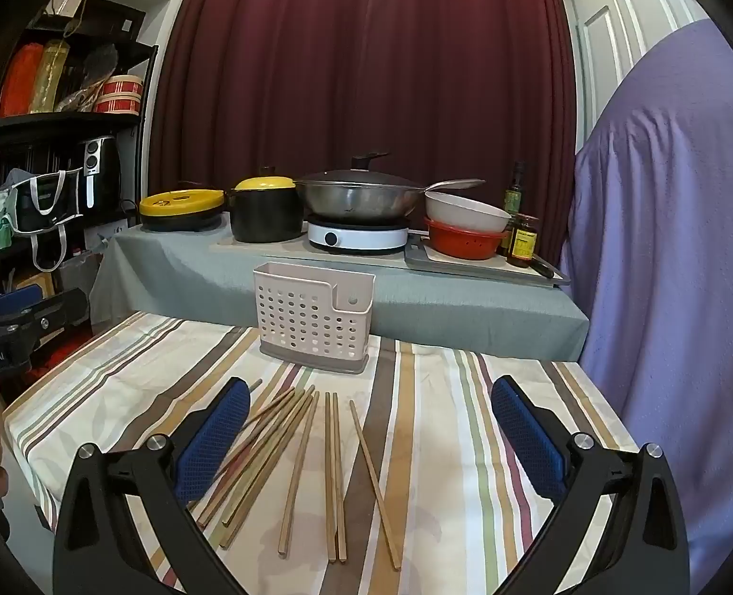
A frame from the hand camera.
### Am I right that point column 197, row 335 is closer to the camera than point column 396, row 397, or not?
no

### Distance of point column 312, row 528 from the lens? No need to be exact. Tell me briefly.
0.21 m or so.

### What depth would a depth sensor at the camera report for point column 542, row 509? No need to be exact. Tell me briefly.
I'd estimate 0.21 m.

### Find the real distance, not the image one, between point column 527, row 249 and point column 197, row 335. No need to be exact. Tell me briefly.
About 0.76 m, straight-line.

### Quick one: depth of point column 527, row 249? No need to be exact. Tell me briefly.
0.64 m or so.

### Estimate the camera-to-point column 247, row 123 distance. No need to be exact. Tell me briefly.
Approximately 0.95 m.

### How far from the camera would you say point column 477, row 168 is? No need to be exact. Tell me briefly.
About 0.93 m.

